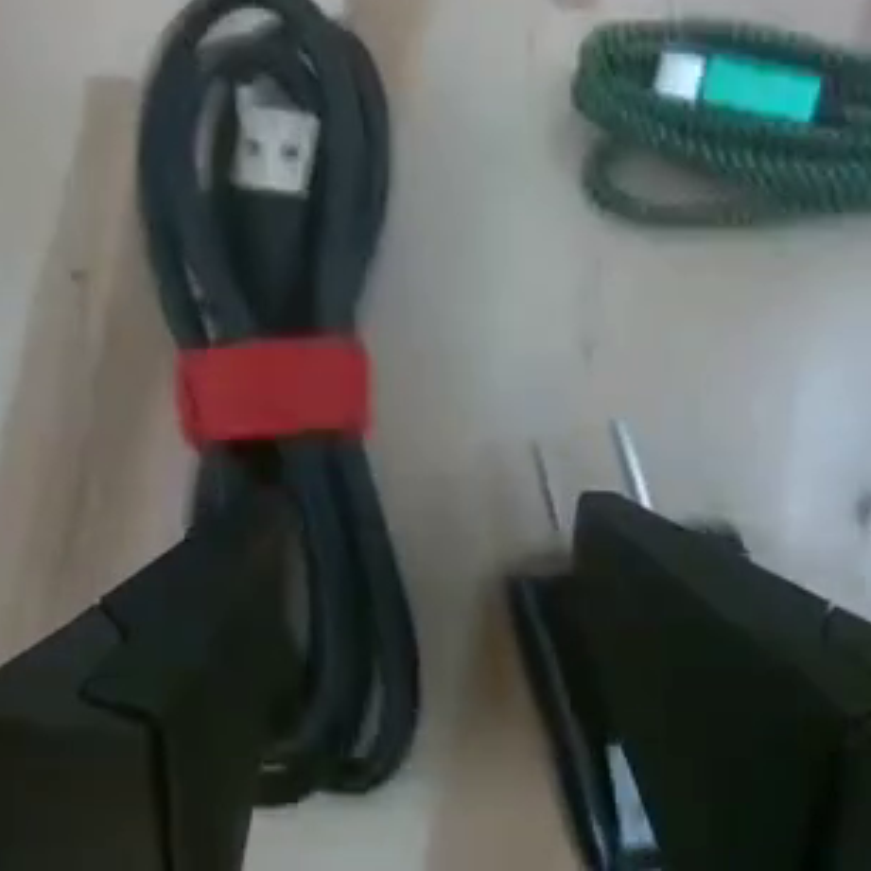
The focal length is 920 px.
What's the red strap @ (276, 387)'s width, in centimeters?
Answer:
1.3 centimeters
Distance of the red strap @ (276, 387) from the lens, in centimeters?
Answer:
12.9 centimeters
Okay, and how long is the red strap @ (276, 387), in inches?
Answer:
1.1 inches
